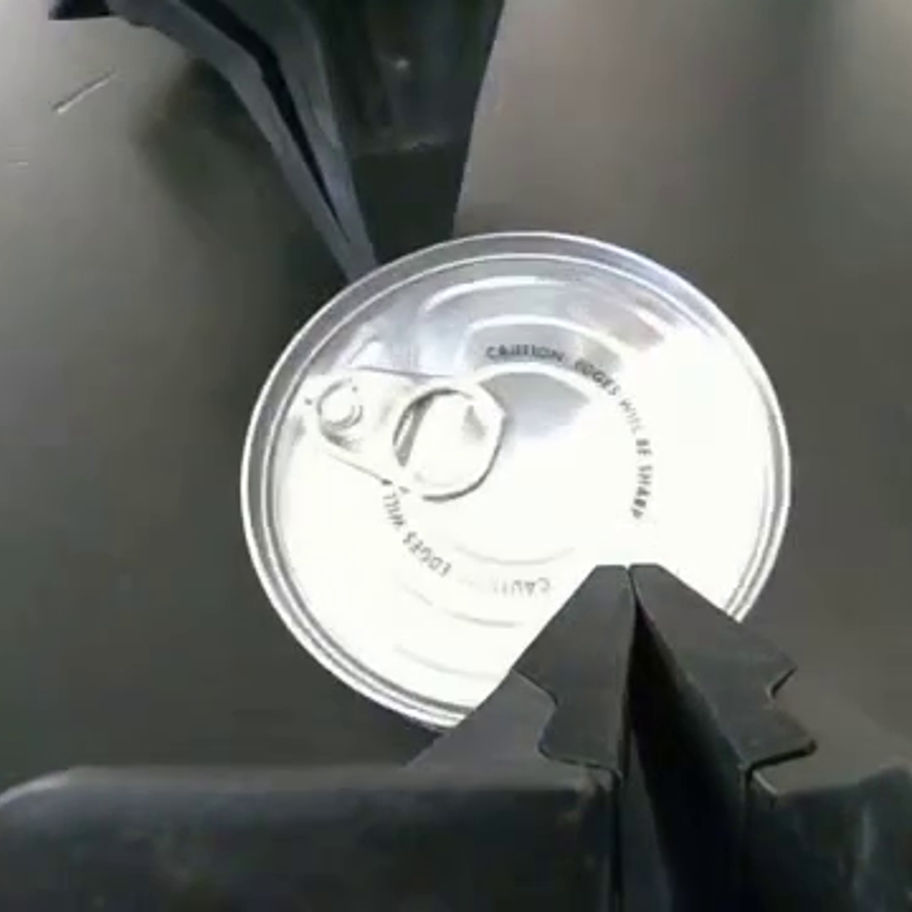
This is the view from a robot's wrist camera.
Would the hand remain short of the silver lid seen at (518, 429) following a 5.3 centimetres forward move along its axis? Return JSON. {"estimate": false}
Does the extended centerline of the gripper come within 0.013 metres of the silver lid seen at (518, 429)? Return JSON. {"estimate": false}
